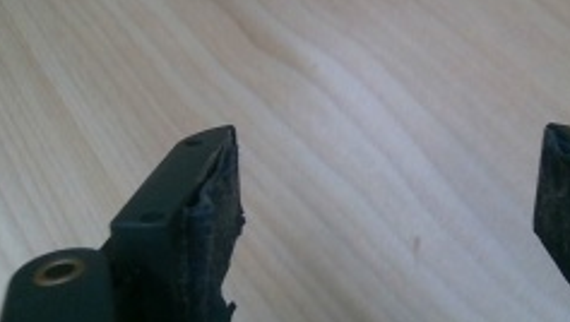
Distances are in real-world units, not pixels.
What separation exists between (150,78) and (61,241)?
0.209 ft

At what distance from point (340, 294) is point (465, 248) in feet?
0.14

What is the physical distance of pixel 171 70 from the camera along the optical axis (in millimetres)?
198

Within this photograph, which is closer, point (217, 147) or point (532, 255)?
point (217, 147)

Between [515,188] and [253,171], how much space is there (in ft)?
0.30

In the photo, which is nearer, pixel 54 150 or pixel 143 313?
pixel 143 313

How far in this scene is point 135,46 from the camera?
0.667 ft

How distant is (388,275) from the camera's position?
164mm

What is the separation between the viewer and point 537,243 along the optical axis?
16.6cm

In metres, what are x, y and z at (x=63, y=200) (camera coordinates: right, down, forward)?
(-0.071, 0.012, 0.178)

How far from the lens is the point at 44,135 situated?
18.8 centimetres

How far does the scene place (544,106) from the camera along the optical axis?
7.36 inches

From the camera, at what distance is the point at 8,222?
176 mm

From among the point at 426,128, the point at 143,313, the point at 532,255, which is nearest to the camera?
the point at 143,313

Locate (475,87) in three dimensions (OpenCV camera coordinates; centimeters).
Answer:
(7.3, -2.8, 19.2)

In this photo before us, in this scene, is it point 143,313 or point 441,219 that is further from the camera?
point 441,219

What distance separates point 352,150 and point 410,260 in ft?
0.14

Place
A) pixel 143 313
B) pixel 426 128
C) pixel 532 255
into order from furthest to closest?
pixel 426 128 → pixel 532 255 → pixel 143 313

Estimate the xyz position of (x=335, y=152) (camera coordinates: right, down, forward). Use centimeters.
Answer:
(1.8, -0.3, 18.2)

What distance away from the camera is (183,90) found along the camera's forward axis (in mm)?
194

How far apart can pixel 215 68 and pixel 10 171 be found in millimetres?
76

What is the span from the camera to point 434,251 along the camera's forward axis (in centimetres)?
16.6

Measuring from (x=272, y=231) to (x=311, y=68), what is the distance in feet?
0.21
